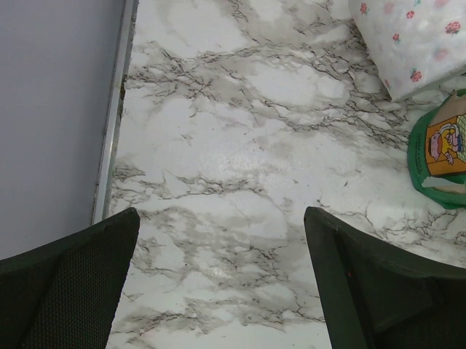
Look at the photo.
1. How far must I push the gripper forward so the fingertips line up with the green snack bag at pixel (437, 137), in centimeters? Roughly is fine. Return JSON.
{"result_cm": 11}
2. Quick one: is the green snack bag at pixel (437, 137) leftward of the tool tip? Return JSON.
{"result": false}
